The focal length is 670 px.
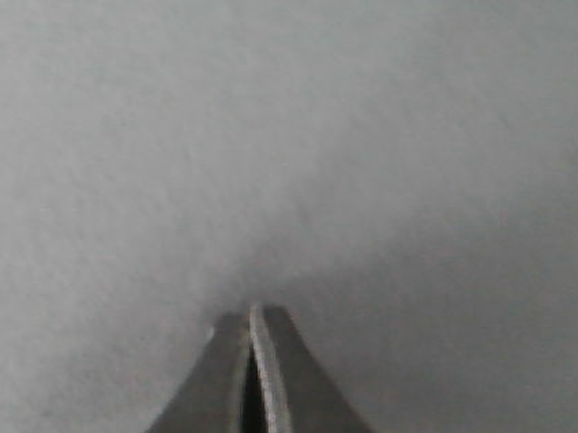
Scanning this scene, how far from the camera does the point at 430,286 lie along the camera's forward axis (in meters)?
0.121

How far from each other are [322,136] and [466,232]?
3.1 centimetres

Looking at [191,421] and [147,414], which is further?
[147,414]

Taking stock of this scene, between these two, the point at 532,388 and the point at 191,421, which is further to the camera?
the point at 532,388

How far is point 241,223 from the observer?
0.387ft

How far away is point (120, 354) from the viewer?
0.368 feet

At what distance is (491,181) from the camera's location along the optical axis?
123 mm

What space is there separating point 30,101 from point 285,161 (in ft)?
0.148

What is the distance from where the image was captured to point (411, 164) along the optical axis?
0.397ft

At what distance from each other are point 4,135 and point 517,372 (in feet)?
0.322

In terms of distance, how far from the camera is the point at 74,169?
0.366 feet

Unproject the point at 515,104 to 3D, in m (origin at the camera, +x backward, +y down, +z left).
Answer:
(-0.124, -0.021, -0.041)

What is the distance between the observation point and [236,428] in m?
0.080

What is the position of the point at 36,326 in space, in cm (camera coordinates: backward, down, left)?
(-11.0, 1.8, 4.2)

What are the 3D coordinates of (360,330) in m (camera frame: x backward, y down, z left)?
(-0.121, 0.020, -0.013)

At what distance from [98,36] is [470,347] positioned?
85mm

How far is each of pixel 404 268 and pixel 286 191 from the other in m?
0.025

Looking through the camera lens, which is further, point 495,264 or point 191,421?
point 495,264

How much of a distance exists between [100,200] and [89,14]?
0.033m

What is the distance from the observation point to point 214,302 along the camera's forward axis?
0.118 metres

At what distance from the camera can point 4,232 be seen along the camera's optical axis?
0.109 metres
